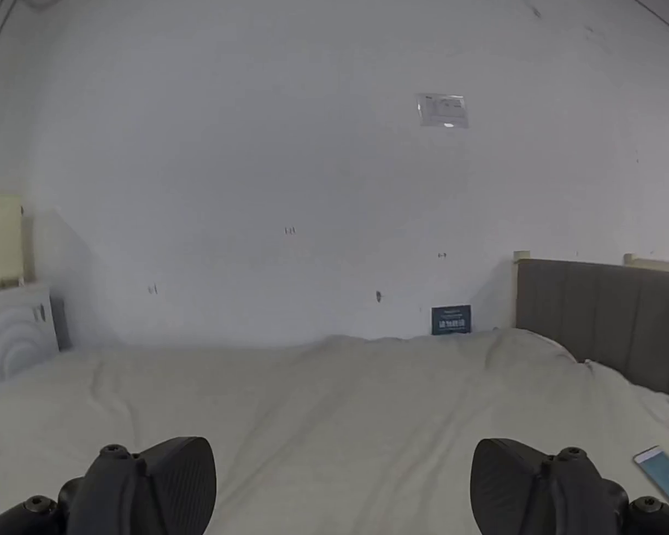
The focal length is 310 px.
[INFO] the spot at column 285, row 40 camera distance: 1.188 m
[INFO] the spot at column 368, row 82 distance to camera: 1.194 m
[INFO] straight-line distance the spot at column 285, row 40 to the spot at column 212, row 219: 0.894 m
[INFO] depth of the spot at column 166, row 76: 1.198 m
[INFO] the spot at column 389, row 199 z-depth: 1.211 m
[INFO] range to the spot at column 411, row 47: 1.184 m
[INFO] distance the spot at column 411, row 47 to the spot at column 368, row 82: 0.295 m
